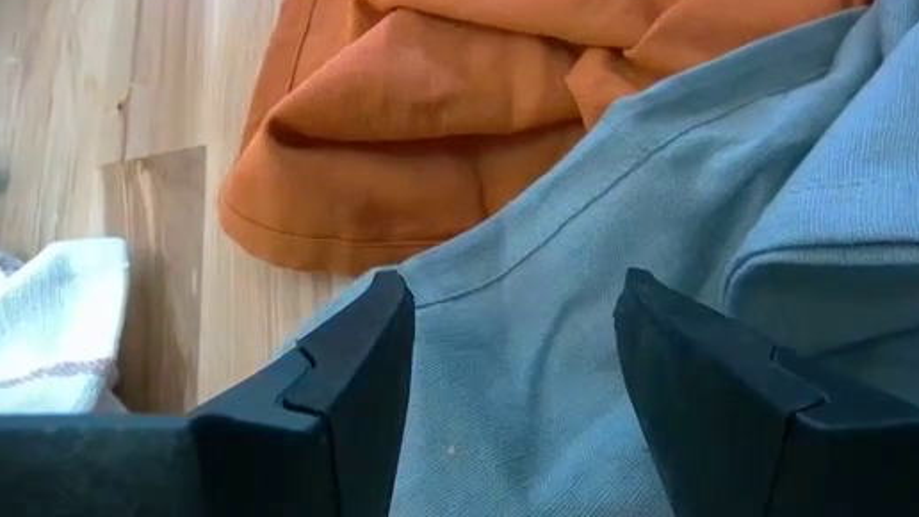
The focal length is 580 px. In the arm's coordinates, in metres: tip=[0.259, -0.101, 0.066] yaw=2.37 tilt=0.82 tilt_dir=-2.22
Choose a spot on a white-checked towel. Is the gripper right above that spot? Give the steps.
White-checked towel: at (13, 350)
Spot straight below the gripper: (519, 339)
Gap right in the picture: about -0.147 m
Gap up in the picture: about 0.003 m
Picture right, in the arm's axes = (cos(yaw), sin(yaw)) = (cos(2.37), sin(2.37)) = (-0.717, 0.697)
Picture up, in the arm's axes = (-sin(yaw), cos(yaw)) = (-0.697, -0.717)
Move = gap right * picture right + gap up * picture up = -0.147 * (-0.717, 0.697) + 0.003 * (-0.697, -0.717) = (0.103, -0.105) m
Target = tip + move = (0.259, -0.101) + (0.103, -0.105) = (0.362, -0.206) m
Length of the move = sqrt(0.103^2 + (-0.105)^2) = 0.147 m
Lined up (within 0.02 m)? 0.147 >= 0.02, so no
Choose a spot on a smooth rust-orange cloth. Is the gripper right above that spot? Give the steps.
Smooth rust-orange cloth: at (456, 54)
Spot straight below the gripper: (519, 339)
Gap right in the picture: about -0.015 m
Gap up in the picture: about 0.086 m
Picture right, in the arm's axes = (cos(yaw), sin(yaw)) = (cos(2.37), sin(2.37)) = (-0.717, 0.697)
Picture up, in the arm's axes = (-sin(yaw), cos(yaw)) = (-0.697, -0.717)
Move = gap right * picture right + gap up * picture up = -0.015 * (-0.717, 0.697) + 0.086 * (-0.697, -0.717) = (-0.049, -0.072) m
Target = tip + move = (0.259, -0.101) + (-0.049, -0.072) = (0.210, -0.173) m
Length of the move = sqrt((-0.049)^2 + (-0.072)^2) = 0.087 m
Lined up (within 0.02 m)? 0.087 >= 0.02, so no
